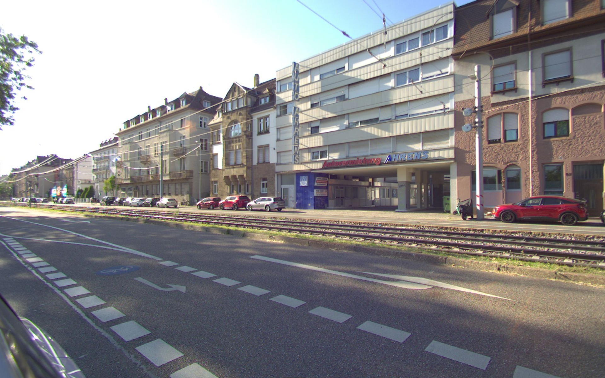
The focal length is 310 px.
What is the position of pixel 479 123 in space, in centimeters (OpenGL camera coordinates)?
(1154, 401, -1995)

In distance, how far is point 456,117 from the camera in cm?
2400

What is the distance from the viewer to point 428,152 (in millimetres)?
25191

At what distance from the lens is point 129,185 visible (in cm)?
6687

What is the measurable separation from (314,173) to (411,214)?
11285 mm

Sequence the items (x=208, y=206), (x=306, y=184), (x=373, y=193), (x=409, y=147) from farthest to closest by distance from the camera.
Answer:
(x=373, y=193), (x=208, y=206), (x=306, y=184), (x=409, y=147)

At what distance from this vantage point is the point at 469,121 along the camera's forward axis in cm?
2340

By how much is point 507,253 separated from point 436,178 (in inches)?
1133

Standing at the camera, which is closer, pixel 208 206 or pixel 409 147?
pixel 409 147

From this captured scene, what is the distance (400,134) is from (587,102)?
1177cm

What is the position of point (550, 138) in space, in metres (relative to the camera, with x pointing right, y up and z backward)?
(16.21, 3.07, -20.21)

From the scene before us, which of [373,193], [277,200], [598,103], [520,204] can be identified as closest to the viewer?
[520,204]

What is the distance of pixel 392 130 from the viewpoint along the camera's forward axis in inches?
1077

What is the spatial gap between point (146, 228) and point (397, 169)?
76.2 ft

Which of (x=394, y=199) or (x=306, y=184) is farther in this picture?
(x=394, y=199)

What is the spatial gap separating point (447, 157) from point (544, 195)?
7706 millimetres

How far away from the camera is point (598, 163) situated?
1879cm

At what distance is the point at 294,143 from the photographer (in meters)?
33.7

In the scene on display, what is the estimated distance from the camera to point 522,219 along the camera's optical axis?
1746cm

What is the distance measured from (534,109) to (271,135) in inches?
1002

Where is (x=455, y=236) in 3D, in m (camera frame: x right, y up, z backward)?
(6.22, -1.84, -12.37)

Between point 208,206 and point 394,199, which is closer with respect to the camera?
point 208,206

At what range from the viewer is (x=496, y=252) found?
8637 millimetres
